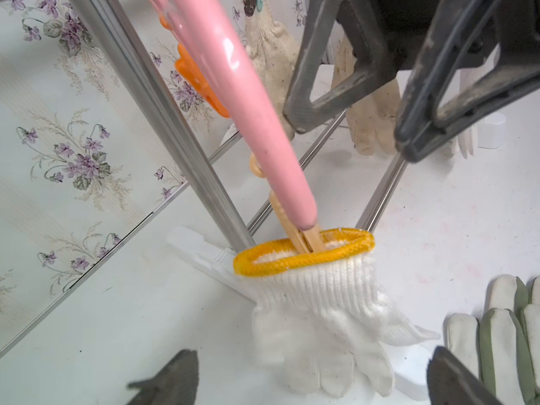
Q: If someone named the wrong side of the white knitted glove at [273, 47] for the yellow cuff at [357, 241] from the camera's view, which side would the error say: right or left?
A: left
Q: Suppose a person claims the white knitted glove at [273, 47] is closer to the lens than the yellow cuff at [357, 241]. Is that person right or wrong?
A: wrong
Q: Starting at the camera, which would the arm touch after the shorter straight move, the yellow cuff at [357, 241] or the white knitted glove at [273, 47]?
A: the yellow cuff
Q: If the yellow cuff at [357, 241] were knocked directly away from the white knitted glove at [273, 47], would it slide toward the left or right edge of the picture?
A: right
